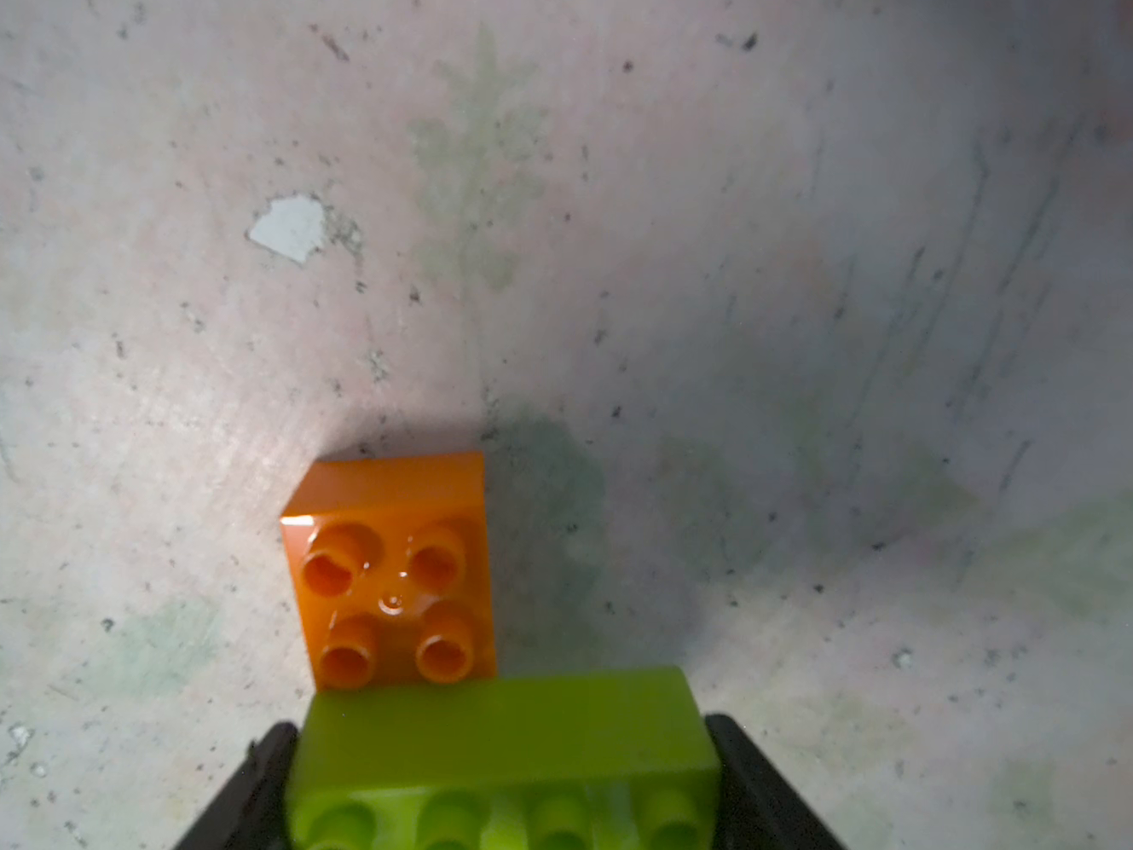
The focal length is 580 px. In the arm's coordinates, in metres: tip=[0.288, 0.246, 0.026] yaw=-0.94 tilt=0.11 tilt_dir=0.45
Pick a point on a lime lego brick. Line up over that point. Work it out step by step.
Lime lego brick: pixel (504, 770)
Spot straight below the gripper: (490, 739)
Gap right in the picture ≈ 0.001 m
Gap up in the picture ≈ 0.015 m (as if seen from straight overhead; perspective puts the point's pixel below the landing spot)
Picture right, in the arm's axes = (cos(yaw), sin(yaw)) = (cos(-0.94), sin(-0.94)) = (0.590, -0.808)
Picture up, in the arm's axes = (-sin(yaw), cos(yaw)) = (0.808, 0.590)
Move = gap right × picture right + gap up × picture up = 0.001 × (0.590, -0.808) + 0.015 × (0.808, 0.590) = (0.013, 0.008) m
New position = tip + move = (0.288, 0.246) + (0.013, 0.008) = (0.301, 0.254) m
Length of the move = √(0.013² + 0.008²) = 0.015 m
Lined up to begin with (within 0.02 m)? 0.015 < 0.02, so yes
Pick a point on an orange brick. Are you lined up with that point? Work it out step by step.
Orange brick: pixel (393, 585)
Spot straight below the gripper: (490, 739)
Gap right in the picture ≈ -0.014 m
Gap up in the picture ≈ 0.031 m
Picture right, in the arm's axes = (cos(yaw), sin(yaw)) = (cos(-0.94), sin(-0.94)) = (0.590, -0.808)
Picture up, in the arm's axes = (-sin(yaw), cos(yaw)) = (0.808, 0.590)
Move = gap right × picture right + gap up × picture up = -0.014 × (0.590, -0.808) + 0.031 × (0.808, 0.590) = (0.017, 0.030) m
New position = tip + move = (0.288, 0.246) + (0.017, 0.030) = (0.305, 0.276) m
Length of the move = √(0.017² + 0.030²) = 0.034 m
Lined up (within 0.02 m)? 0.034 ≥ 0.02, so no
